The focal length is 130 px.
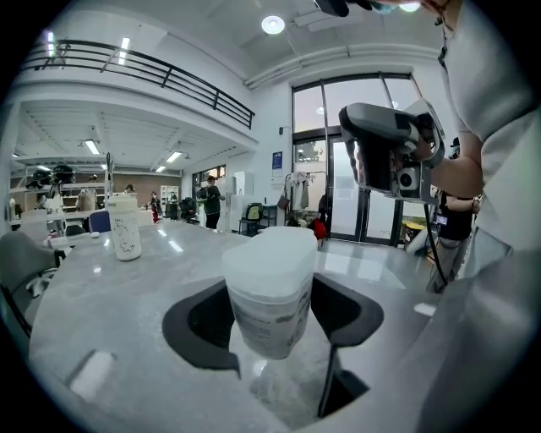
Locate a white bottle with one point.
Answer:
(125,227)

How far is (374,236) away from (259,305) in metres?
3.307

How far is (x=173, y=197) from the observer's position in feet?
16.808

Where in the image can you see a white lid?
(272,254)

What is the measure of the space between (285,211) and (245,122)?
2960 mm

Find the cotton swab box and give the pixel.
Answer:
(268, 309)

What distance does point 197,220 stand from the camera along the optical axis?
212.69 inches

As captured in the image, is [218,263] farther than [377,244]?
No

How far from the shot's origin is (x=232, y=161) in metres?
4.188

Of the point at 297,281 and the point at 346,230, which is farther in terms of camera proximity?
the point at 346,230

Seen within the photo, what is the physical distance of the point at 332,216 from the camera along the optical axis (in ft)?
9.585

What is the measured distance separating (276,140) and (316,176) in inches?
58.77

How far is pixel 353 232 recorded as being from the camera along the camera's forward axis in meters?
2.688

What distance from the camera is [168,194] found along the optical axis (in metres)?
5.205

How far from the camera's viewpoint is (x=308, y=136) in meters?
2.975

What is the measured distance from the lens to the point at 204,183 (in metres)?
5.299

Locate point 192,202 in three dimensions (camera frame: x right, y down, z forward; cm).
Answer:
(-379.9, -46.2, 541.1)

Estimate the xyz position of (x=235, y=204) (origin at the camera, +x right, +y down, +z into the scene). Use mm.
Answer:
(-1069, -231, 3525)

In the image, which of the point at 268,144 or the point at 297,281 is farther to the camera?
the point at 268,144

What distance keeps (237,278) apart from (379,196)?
10.696ft
